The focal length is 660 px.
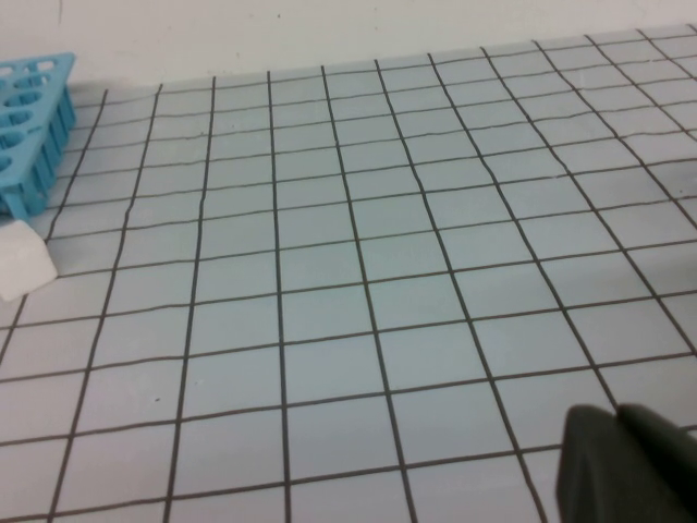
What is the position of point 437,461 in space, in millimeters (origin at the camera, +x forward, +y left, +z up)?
(261, -38, -76)

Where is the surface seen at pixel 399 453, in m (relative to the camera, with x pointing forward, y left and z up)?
(0.265, -0.024, -0.074)

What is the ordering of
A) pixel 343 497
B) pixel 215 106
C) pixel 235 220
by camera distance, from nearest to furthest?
1. pixel 343 497
2. pixel 235 220
3. pixel 215 106

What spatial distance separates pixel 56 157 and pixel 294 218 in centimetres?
17.5

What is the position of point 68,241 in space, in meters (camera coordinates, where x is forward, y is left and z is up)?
(0.385, 0.158, 0.017)

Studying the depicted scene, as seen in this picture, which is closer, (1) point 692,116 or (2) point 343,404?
(2) point 343,404

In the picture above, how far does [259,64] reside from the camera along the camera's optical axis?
537mm

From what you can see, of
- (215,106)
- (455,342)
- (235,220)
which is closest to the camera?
(455,342)

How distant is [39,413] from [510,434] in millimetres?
202

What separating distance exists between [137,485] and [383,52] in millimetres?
404

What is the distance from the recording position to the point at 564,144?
432mm

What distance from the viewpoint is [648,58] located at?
0.519 metres

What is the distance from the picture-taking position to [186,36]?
1.697 ft

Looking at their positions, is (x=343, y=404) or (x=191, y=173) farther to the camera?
(x=191, y=173)

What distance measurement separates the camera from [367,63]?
54.3 cm

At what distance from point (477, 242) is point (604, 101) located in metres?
0.189

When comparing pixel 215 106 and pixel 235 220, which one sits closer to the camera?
pixel 235 220

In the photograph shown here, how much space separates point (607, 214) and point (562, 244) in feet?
0.130

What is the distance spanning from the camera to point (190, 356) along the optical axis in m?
0.311

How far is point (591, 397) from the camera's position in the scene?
0.919ft

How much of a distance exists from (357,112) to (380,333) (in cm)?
22.3

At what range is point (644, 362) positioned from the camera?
0.961 ft

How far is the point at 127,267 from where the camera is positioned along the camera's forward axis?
0.364 meters
